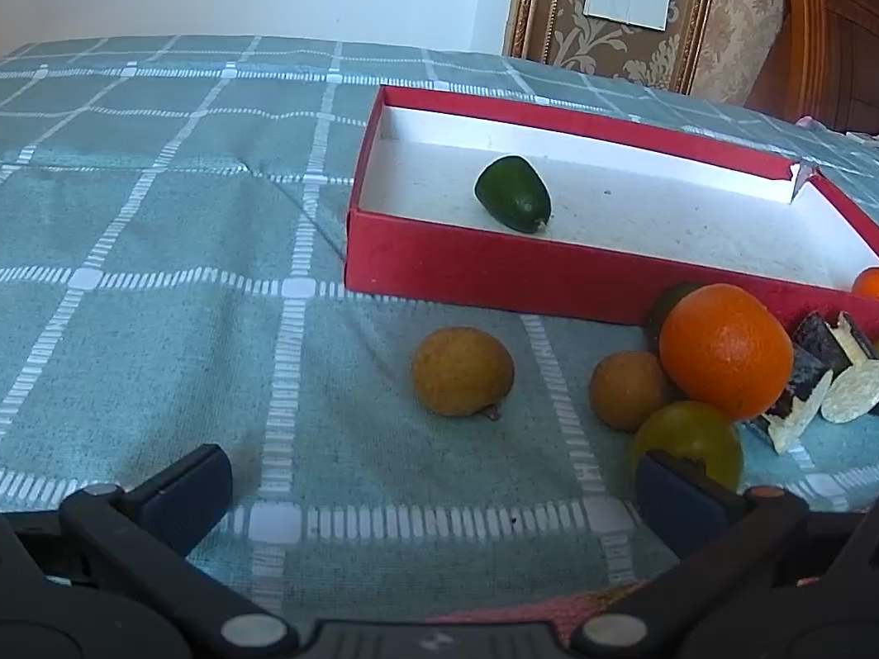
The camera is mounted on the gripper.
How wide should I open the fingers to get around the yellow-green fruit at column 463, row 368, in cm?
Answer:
3.0 cm.
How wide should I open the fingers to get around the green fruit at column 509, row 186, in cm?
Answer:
3.8 cm.
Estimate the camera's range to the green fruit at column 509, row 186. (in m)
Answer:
0.278 m.
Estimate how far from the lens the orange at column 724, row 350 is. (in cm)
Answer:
15.7 cm.
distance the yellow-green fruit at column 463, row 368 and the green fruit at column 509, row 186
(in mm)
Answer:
128 mm.
